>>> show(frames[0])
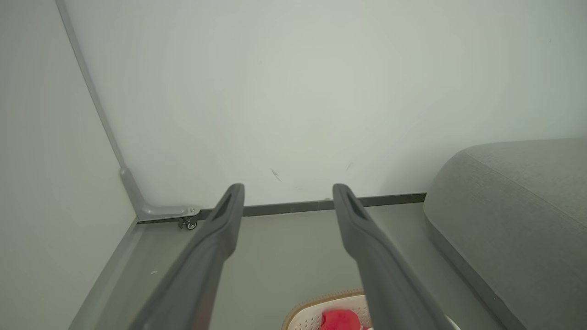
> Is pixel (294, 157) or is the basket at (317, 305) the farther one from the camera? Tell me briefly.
It's pixel (294, 157).
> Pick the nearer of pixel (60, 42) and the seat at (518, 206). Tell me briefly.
It looks like the seat at (518, 206) is nearer.
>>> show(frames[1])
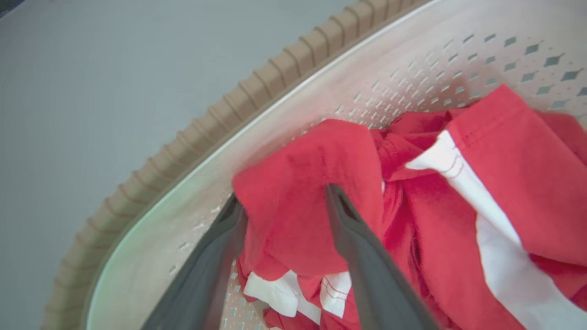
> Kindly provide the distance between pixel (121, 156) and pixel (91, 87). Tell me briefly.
About 11.3 centimeters, straight-line.
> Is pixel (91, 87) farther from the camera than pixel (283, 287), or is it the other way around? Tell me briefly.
Pixel (91, 87) is more distant.
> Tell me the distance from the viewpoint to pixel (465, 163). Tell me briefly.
10.5 centimeters or so.
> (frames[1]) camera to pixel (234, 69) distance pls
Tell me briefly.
Roughly 28.3 centimeters from the viewpoint.
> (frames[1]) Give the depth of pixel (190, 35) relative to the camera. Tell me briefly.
29.2 centimeters, roughly.
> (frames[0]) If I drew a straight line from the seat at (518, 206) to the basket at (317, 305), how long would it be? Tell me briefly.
I get 47.0 centimeters.
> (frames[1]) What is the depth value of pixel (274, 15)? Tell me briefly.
28.8 centimeters, roughly.
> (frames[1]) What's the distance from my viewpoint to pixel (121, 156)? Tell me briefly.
Maybe 27.7 centimeters.
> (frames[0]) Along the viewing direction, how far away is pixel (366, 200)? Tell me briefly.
94.2 centimeters from the camera.
